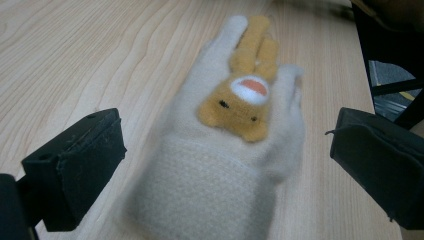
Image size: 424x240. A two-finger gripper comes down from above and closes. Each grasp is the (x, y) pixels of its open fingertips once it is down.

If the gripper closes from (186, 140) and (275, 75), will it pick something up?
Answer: No

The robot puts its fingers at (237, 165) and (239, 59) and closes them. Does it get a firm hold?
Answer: Yes

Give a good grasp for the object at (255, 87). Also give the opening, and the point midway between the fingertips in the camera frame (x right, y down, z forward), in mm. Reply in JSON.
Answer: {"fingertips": [[228, 162], [242, 61]], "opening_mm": 77, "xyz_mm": [15, -10, 130]}

